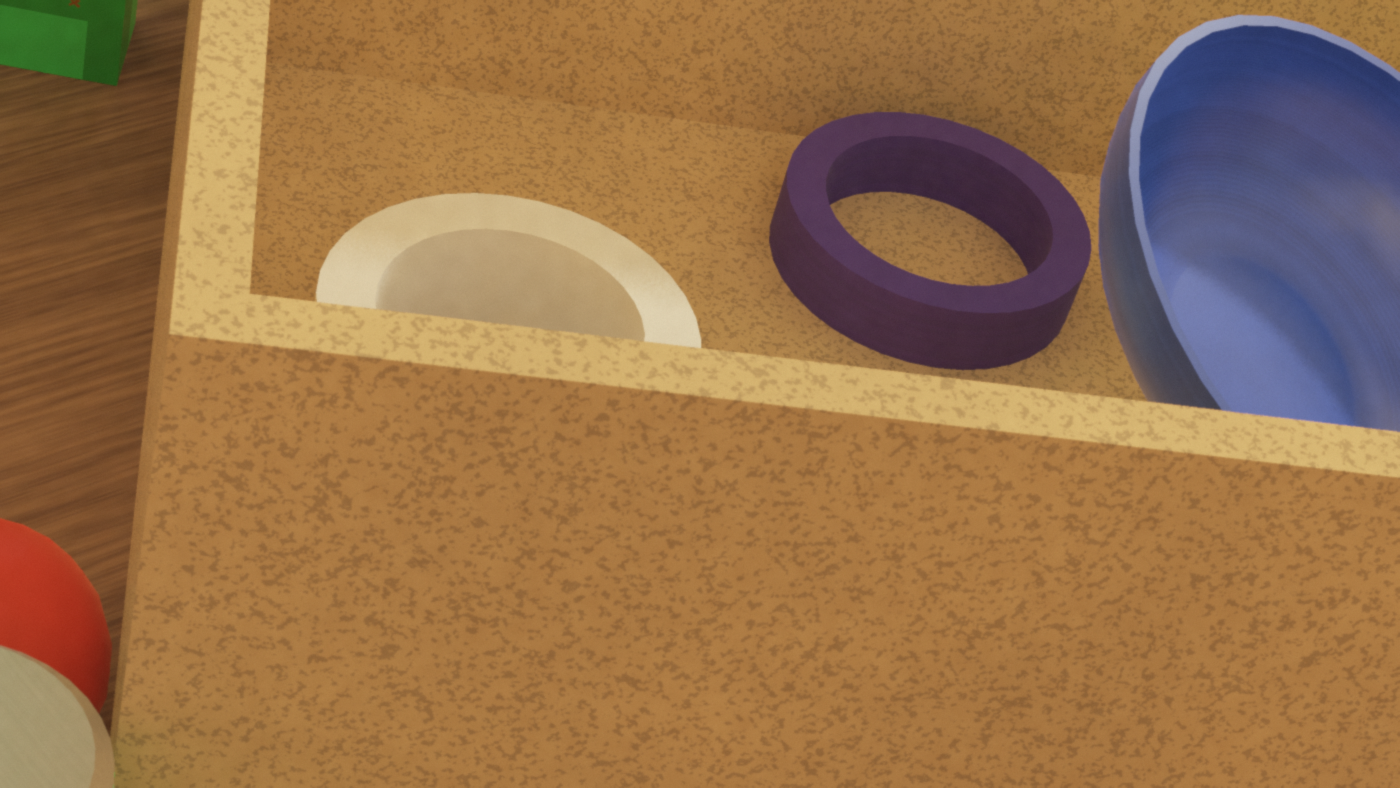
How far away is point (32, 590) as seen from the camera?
645 mm

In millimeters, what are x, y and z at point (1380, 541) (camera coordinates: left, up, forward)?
(-133, -29, 544)

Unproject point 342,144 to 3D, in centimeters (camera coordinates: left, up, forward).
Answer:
(11.5, 8.0, 89.3)

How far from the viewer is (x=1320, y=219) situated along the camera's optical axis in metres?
0.75

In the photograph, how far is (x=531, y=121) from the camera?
0.92 m

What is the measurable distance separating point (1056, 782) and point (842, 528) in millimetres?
93

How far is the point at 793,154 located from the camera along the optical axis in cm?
90.2

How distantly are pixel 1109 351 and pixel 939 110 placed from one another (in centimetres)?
10.9

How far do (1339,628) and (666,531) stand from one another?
14.1cm

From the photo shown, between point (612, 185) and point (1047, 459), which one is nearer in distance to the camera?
point (1047, 459)

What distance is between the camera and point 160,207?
854 millimetres

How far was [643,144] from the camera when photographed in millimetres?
929

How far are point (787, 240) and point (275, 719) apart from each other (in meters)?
0.37

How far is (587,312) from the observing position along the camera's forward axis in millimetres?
810

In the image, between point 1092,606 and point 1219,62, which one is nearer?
point 1092,606

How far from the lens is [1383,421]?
736mm

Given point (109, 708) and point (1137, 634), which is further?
point (109, 708)
